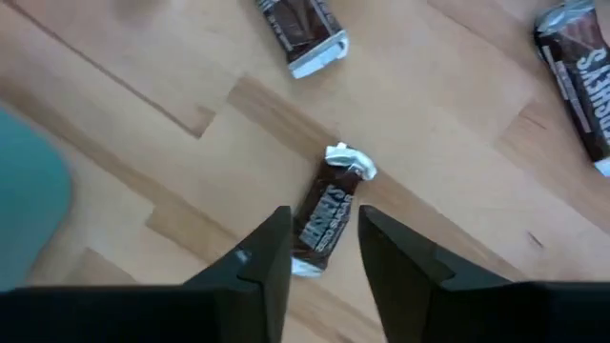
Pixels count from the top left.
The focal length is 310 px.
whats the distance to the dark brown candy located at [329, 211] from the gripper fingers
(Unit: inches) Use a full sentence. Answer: The Euclidean distance from the gripper fingertips to the dark brown candy located at [329, 211] is 1.8 in.
